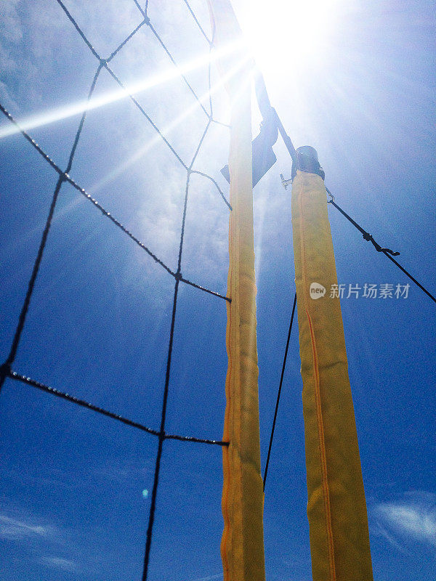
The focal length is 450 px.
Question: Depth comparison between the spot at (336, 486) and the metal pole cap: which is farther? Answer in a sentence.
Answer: That's the metal pole cap.

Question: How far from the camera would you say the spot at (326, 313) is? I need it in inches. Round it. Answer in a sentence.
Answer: Its depth is about 25 in.

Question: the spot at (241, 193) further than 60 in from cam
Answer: no

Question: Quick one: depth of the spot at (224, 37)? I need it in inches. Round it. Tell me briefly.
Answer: About 34 in from the camera.

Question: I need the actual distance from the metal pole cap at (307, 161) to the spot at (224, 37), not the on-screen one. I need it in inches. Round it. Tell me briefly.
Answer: Approximately 12 in.

